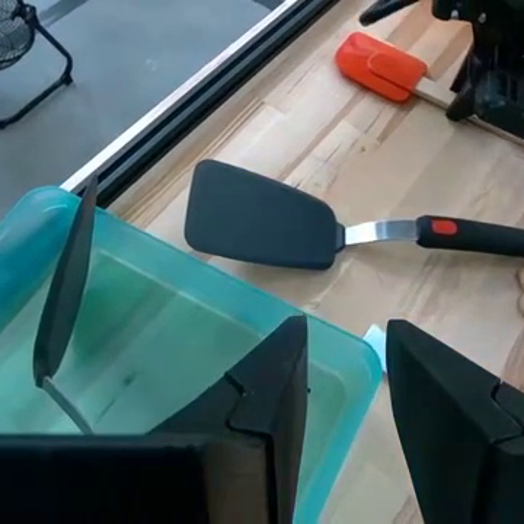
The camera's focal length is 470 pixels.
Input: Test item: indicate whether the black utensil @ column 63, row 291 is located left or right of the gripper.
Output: left
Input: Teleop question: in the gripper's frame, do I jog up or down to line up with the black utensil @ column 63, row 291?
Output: down
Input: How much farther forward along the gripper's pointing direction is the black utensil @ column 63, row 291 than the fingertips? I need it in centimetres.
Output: 13.4 centimetres
